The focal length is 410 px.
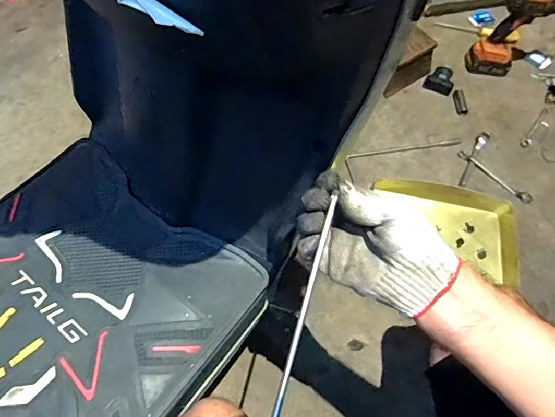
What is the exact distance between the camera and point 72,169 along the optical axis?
1.957ft

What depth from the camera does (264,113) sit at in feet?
1.28

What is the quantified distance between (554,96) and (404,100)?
44.1 cm

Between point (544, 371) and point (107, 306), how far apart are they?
0.44 m

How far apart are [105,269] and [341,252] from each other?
31.1 centimetres

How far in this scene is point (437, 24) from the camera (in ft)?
4.57

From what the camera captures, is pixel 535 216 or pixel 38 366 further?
pixel 535 216

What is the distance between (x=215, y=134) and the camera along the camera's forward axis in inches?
17.17

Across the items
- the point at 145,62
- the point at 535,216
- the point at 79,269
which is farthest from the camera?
the point at 535,216

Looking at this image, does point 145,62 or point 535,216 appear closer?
point 145,62

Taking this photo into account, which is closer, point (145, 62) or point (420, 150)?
point (145, 62)

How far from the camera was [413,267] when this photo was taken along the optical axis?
0.34 m

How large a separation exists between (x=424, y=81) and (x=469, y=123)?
17.4 cm

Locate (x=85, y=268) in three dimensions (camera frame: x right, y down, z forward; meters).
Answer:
(-0.247, 0.077, 0.513)

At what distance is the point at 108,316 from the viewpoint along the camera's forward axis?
1.586ft

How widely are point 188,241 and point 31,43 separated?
3.642 feet

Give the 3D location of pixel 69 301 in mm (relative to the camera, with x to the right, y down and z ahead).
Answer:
(-255, 114, 489)

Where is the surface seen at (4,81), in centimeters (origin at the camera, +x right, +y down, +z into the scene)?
(-80.0, -37.1, 114.4)

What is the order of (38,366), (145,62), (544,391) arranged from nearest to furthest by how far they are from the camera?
(544,391)
(145,62)
(38,366)

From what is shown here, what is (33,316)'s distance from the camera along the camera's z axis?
0.48 metres

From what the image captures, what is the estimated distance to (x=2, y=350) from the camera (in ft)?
1.49

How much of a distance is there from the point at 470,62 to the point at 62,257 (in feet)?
4.06

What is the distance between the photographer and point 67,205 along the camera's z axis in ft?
1.83
